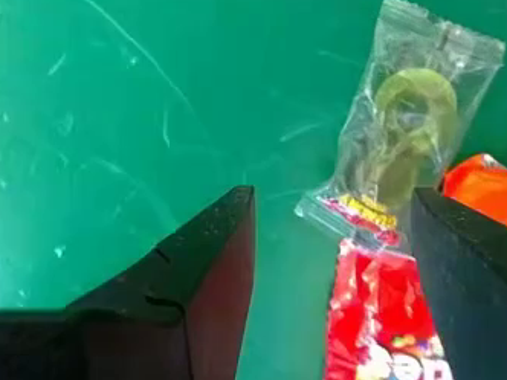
sideways offset of the red pack at (385, 354) from fingertips:
Right 0.8in.
fingertip plane to the red pack at (385, 354):
1.2in.
